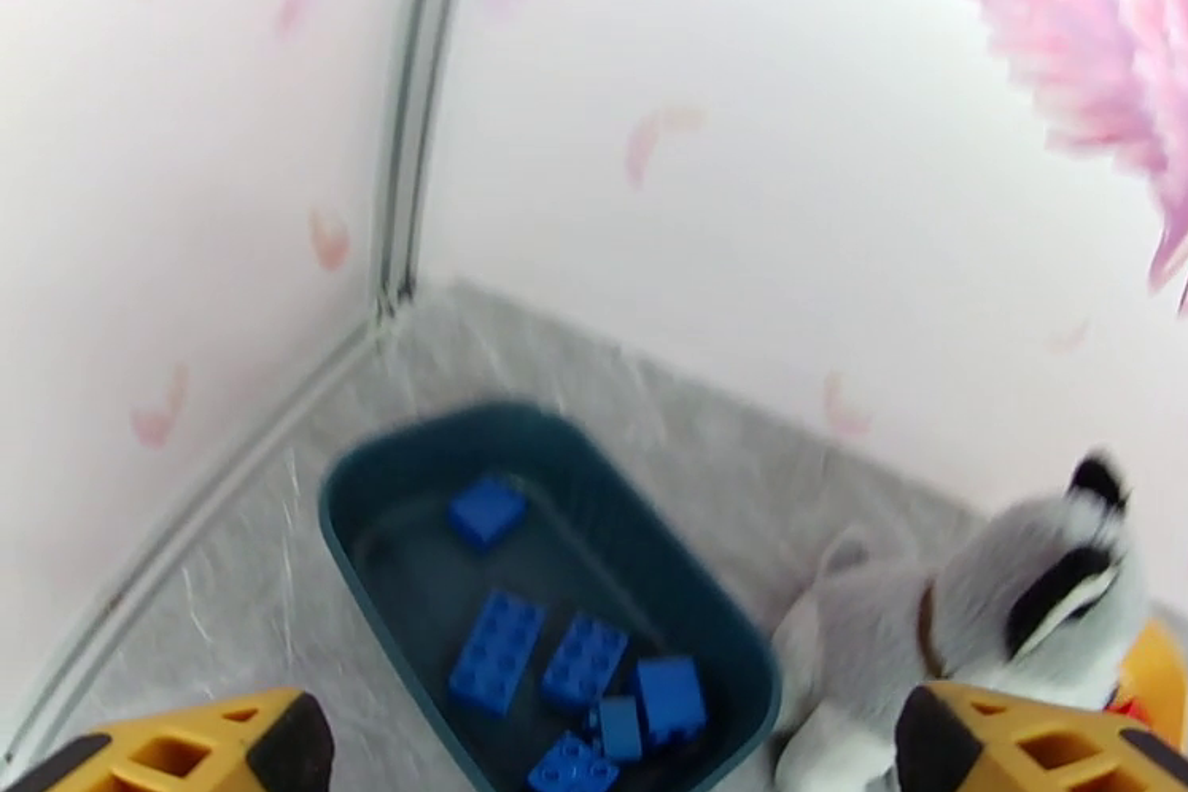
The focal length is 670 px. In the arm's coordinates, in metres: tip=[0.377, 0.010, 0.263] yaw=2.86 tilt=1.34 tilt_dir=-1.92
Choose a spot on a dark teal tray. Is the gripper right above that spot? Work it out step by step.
Dark teal tray: pixel (342, 501)
Going straight down, the gripper lands: below the image
Error right in the image ≈ -0.096 m
Error up in the image ≈ 0.180 m
Image right, in the arm's axes = (cos(yaw), sin(yaw)) = (cos(2.86), sin(2.86)) = (-0.961, 0.278)
Image up, in the arm's axes = (-sin(yaw), cos(yaw)) = (-0.278, -0.961)
Move = error right × image right + error up × image up = -0.096 × (-0.961, 0.278) + 0.180 × (-0.278, -0.961) = (0.042, -0.200) m
Target = tip + move = (0.377, 0.010) + (0.042, -0.200) = (0.419, -0.190) m
Distance to move = √(0.042² + (-0.200)²) = 0.204 m
Lined up (within 0.02 m)? 0.204 ≥ 0.02, so no
